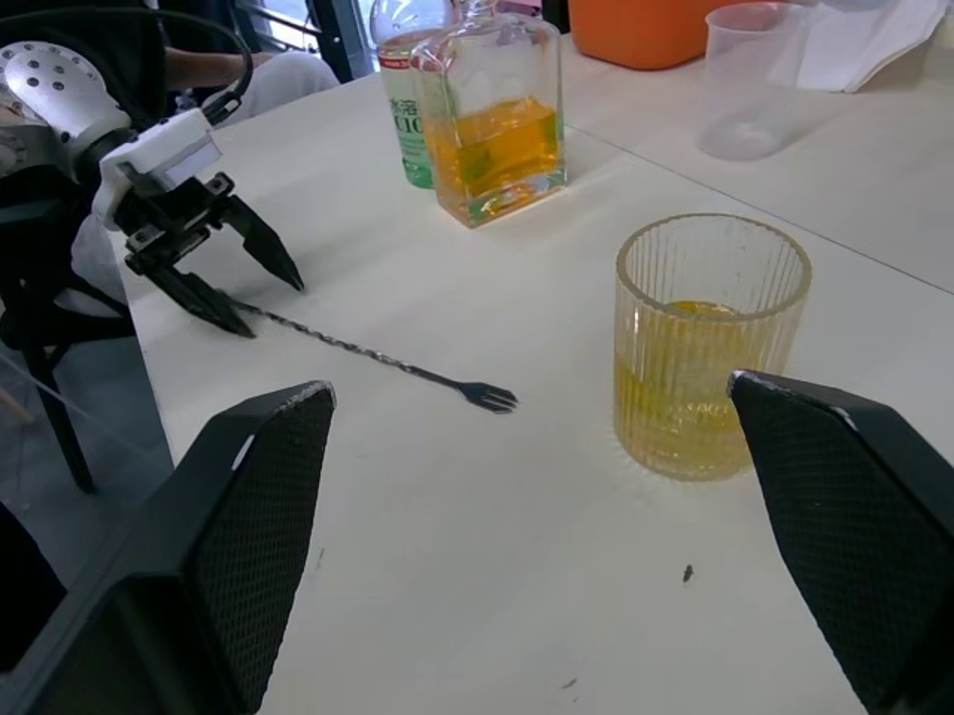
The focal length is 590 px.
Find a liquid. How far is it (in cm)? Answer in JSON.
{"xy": [501, 160], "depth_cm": 41.2}
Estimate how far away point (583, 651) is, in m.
0.210
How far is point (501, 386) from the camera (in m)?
0.311
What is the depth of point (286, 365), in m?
0.347
